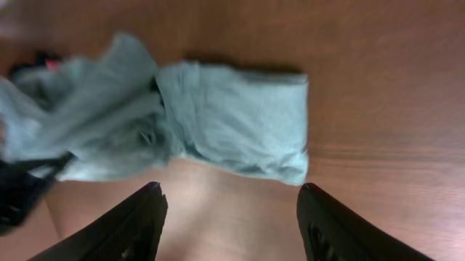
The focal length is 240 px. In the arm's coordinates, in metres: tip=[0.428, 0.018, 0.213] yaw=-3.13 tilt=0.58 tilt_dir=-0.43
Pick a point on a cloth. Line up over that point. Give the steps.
Cloth: at (225, 118)
Where the gripper would land: (325, 129)
Offset right in the picture ≈ -0.118 m
Offset up in the picture ≈ 0.008 m
Picture right, in the arm's axes = (cos(yaw), sin(yaw)) = (cos(-3.13), sin(-3.13)) = (-1.000, -0.012)
Picture up, in the arm's axes = (-sin(yaw), cos(yaw)) = (0.012, -1.000)
Move = offset right * picture right + offset up * picture up = -0.118 * (-1.000, -0.012) + 0.008 * (0.012, -1.000) = (0.118, -0.007) m
Goal = tip + move = (0.428, 0.018) + (0.118, -0.007) = (0.546, 0.011) m
Distance to move = sqrt(0.118^2 + (-0.007)^2) = 0.118 m
Lined up before the move (within 0.02 m)? 0.118 >= 0.02, so no
